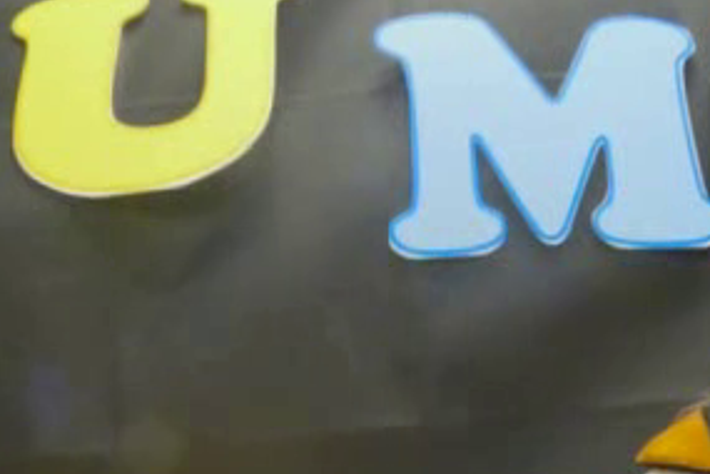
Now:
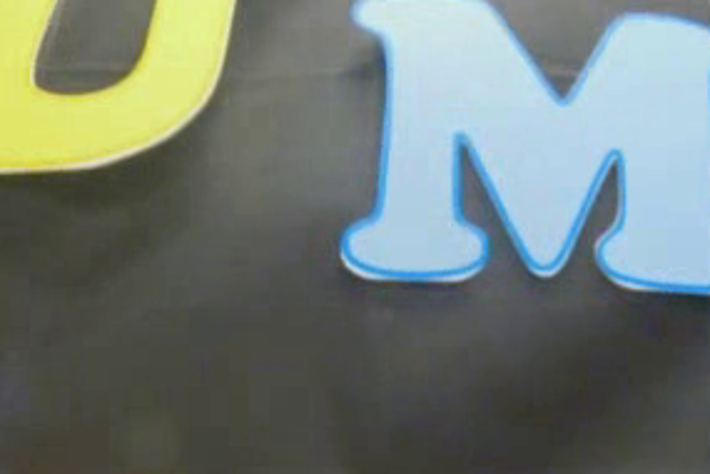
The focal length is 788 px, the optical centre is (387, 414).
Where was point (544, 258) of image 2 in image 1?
[551, 230]
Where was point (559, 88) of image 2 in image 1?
[550, 89]
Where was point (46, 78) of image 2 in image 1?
[122, 113]
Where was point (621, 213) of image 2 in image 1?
[611, 188]
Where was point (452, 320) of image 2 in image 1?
[483, 286]
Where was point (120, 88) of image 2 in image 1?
[190, 118]
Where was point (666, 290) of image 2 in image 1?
[653, 248]
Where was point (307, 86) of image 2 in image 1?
[342, 103]
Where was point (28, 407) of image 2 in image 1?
[145, 386]
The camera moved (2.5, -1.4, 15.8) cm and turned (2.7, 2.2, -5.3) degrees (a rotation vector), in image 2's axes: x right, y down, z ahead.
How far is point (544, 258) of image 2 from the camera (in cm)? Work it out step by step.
Match in image 1: (551, 230)
Lens distortion: too large to triangulate
Depth by eye ≈ 63.6 cm
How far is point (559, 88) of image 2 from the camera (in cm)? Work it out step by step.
Match in image 1: (550, 89)
Lens distortion: too large to triangulate
Depth by eye ≈ 64.9 cm
